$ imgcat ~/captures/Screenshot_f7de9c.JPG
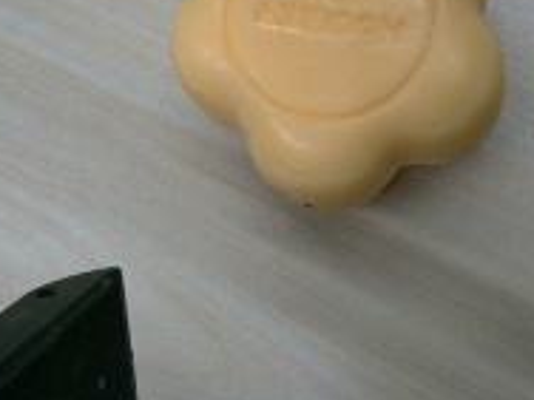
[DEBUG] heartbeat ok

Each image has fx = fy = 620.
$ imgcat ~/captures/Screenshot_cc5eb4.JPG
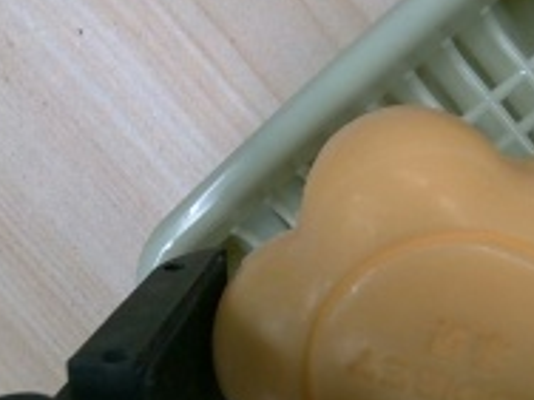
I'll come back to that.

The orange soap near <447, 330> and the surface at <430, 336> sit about 2 millimetres from each other.
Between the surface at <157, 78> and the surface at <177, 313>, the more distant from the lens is the surface at <157, 78>.
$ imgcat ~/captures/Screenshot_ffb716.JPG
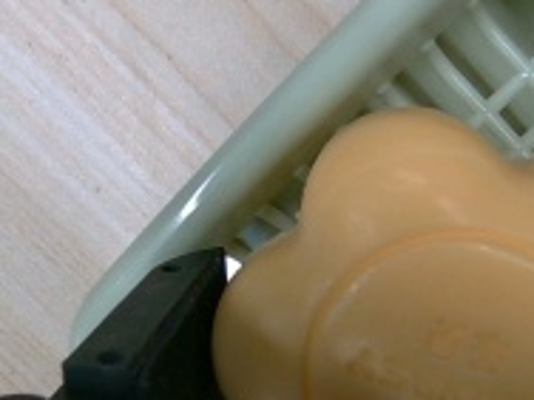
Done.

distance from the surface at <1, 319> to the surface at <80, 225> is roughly 30 millimetres
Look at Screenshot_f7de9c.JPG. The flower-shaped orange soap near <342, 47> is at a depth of 114 millimetres.
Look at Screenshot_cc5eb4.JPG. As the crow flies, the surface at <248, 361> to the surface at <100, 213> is 98 millimetres.
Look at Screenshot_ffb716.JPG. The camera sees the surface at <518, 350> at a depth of 68 millimetres.
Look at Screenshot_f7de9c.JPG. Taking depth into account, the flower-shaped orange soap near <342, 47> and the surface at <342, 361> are 76 millimetres apart.
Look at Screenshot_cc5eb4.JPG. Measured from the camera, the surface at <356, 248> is 73 millimetres away.
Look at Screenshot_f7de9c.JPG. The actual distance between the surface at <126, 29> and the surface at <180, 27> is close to 48 millimetres.
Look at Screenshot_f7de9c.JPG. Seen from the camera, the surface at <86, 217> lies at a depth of 171 millimetres.
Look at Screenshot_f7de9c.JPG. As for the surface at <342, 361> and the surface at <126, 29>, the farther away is the surface at <126, 29>.
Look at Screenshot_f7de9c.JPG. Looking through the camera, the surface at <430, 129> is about 112 millimetres away.
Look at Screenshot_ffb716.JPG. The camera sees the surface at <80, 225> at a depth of 141 millimetres.
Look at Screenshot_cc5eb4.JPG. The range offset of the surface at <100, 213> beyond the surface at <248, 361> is 88 millimetres.
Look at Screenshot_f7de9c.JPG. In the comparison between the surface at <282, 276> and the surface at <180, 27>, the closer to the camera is the surface at <180, 27>.
